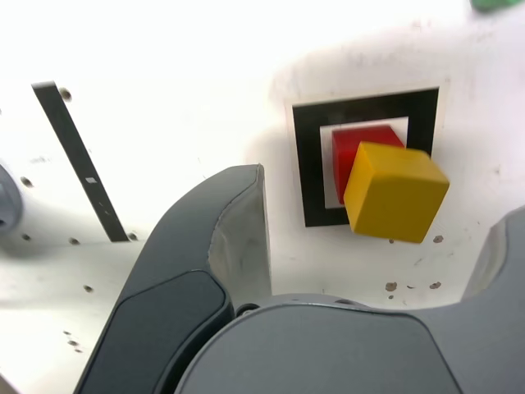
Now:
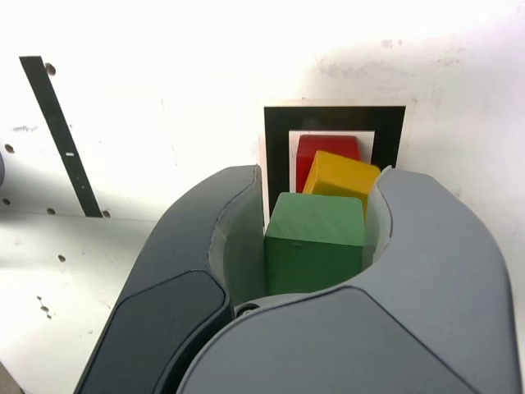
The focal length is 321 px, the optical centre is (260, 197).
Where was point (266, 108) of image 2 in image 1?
[294, 107]
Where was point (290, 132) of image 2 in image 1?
[321, 128]
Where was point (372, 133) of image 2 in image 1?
[405, 119]
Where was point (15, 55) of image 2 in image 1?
[28, 85]
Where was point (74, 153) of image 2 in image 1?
[95, 178]
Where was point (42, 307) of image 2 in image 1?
[69, 342]
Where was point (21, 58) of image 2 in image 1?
[34, 87]
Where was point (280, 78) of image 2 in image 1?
[306, 74]
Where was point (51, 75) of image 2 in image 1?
[66, 101]
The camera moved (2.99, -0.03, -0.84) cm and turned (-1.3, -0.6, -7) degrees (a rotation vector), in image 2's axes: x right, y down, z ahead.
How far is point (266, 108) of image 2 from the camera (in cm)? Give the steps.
Same point in image 1: (294, 107)
Lens distortion: small
Corrected for the turn = (294, 107) rotated by (1.3, 0.6, 7) degrees = (309, 104)
Disparity in x = 309 - 266 = 43 px
Pixels from centre = 309 - 260 = 49 px
Depth = (focal length * move right - pixels from centre * move ahead) / disparity = (321 * 2.99 - 49 * (-0.84)) / 43 = (959.79 - (-41.16)) / 43 = 1000.95 / 43 = 23.3 cm
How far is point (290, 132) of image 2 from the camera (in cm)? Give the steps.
Same point in image 1: (321, 128)
Lens distortion: small
Corrected for the turn = (321, 128) rotated by (1.3, 0.6, 7) degrees = (333, 128)
Disparity in x = 333 - 290 = 43 px
Pixels from centre = 333 - 260 = 73 px
Depth = (focal length * move right - pixels from centre * move ahead) / disparity = (321 * 2.99 - 73 * (-0.84)) / 43 = (959.79 - (-61.32)) / 43 = 1021.11 / 43 = 23.7 cm
